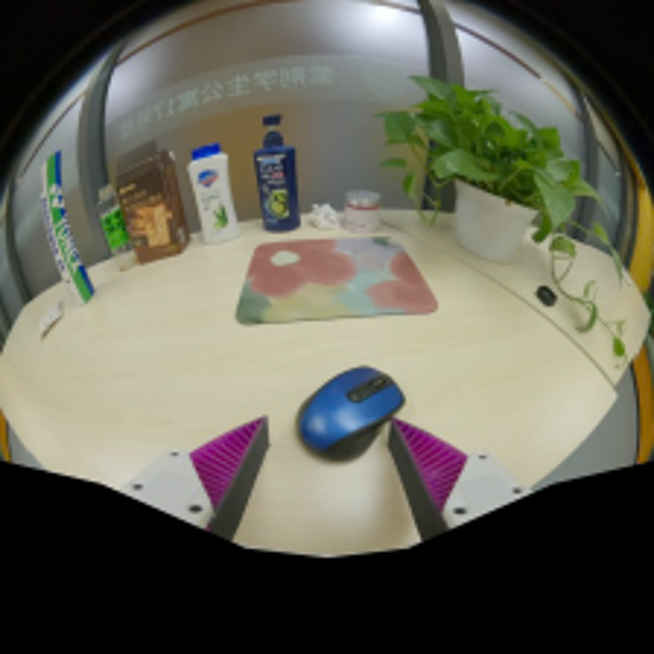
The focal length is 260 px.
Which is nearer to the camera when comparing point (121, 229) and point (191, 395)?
point (191, 395)

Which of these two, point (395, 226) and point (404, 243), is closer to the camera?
point (404, 243)

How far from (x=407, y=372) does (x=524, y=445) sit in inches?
5.93

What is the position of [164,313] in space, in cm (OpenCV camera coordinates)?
(-23.5, -1.8, 31.6)

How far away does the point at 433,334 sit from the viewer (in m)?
0.28

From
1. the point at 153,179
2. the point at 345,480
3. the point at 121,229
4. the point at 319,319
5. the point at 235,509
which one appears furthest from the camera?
the point at 121,229

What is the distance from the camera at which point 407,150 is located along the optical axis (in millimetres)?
534

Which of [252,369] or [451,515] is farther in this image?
[252,369]

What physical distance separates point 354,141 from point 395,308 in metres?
0.48

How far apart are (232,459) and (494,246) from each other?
49.5cm

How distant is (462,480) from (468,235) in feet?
1.50

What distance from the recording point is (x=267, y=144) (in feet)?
1.18

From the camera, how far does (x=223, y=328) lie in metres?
0.29

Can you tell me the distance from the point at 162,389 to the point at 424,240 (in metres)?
0.49

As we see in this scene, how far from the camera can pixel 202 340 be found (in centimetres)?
27.9

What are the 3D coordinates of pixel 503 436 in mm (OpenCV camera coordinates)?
(166, 104, 180)

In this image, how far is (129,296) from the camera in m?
0.36

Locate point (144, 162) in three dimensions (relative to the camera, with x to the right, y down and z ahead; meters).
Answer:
(-0.335, -0.300, 0.292)

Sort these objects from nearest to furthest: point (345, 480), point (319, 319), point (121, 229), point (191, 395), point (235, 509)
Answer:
point (235, 509) < point (345, 480) < point (191, 395) < point (319, 319) < point (121, 229)

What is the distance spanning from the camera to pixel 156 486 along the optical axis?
6.5 centimetres

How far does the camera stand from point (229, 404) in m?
0.22

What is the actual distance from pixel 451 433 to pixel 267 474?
0.16 meters

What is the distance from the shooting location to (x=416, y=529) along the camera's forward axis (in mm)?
134
